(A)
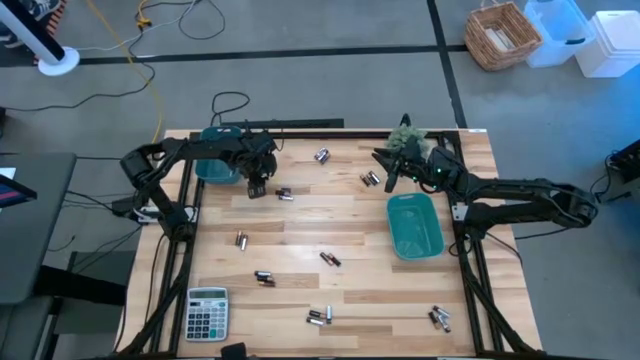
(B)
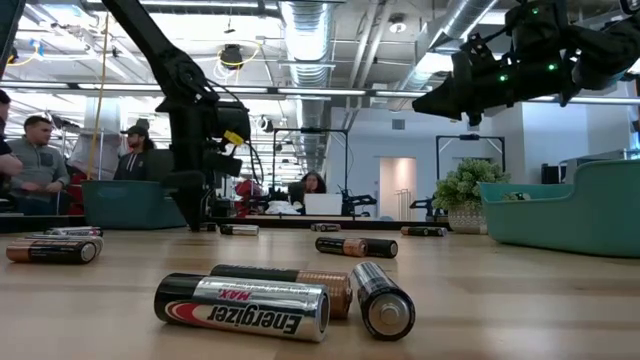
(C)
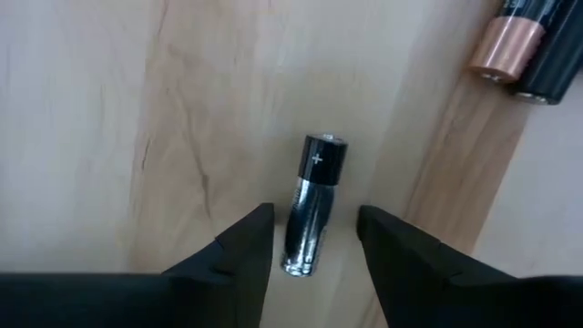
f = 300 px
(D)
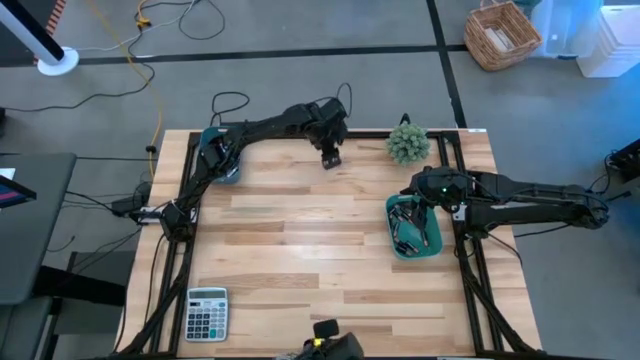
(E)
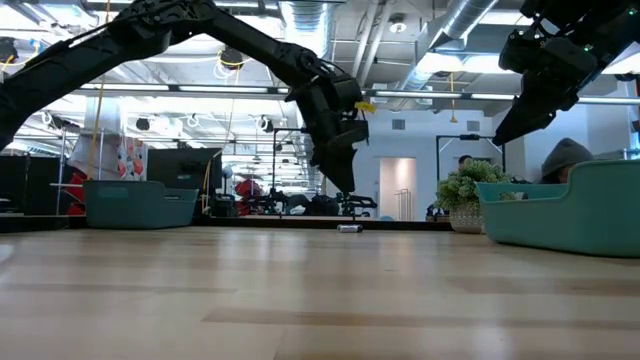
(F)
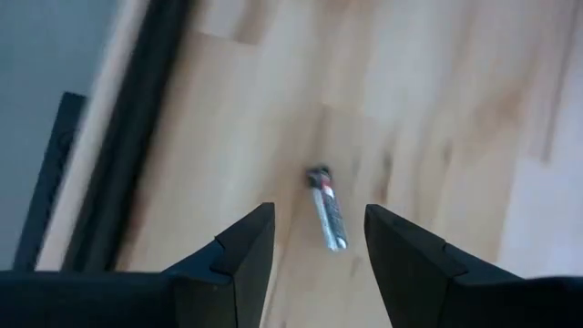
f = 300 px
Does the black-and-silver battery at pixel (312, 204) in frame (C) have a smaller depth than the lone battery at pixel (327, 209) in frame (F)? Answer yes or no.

Yes.

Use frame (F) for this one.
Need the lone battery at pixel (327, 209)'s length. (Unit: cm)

5.2

